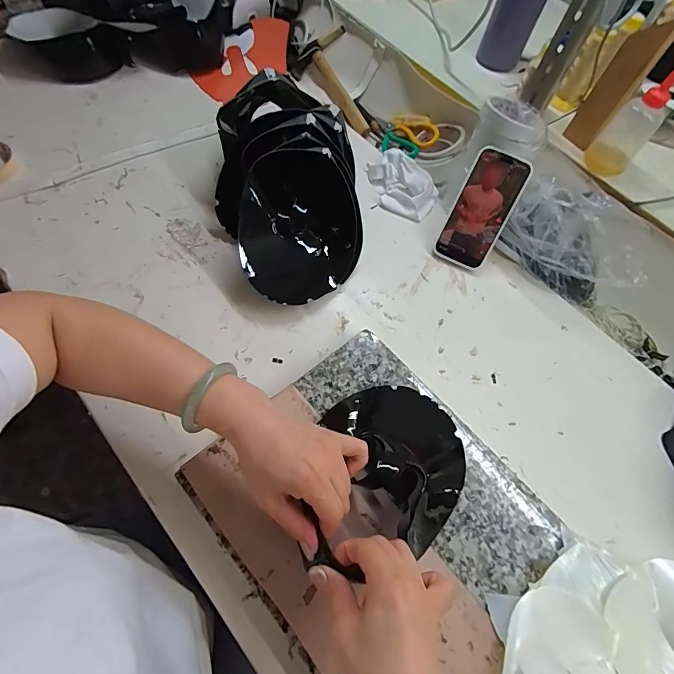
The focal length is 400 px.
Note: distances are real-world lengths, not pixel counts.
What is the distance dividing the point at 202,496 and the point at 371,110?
0.848 metres

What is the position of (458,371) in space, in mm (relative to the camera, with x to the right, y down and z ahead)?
(162, 46, 527)

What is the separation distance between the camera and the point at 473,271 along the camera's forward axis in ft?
2.012

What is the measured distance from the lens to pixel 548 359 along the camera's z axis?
0.554 m

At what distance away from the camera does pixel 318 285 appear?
0.520 meters

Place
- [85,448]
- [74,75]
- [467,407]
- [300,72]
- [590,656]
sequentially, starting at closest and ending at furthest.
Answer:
[590,656] < [467,407] < [74,75] < [300,72] < [85,448]

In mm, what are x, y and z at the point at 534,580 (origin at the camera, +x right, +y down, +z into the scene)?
(196, 242, 394)

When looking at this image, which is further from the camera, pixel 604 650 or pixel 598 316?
pixel 598 316

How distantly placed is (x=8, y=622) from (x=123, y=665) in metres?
0.071

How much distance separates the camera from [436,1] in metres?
0.854

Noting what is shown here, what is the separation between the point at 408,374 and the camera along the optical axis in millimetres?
488

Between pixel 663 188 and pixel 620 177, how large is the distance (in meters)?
0.071

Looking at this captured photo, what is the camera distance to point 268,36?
843mm

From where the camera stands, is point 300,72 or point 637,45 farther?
point 300,72

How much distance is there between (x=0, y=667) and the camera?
0.636ft

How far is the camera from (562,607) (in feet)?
1.240

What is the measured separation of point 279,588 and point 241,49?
970mm

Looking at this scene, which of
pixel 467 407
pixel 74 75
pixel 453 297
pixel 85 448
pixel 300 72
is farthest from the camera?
pixel 85 448

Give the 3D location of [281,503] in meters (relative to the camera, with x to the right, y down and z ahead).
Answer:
(-0.045, 0.133, 0.316)

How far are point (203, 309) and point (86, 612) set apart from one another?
355 mm

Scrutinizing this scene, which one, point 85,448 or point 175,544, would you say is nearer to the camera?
point 175,544

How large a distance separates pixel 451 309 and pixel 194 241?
38.7 centimetres

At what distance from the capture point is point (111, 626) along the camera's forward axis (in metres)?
0.241
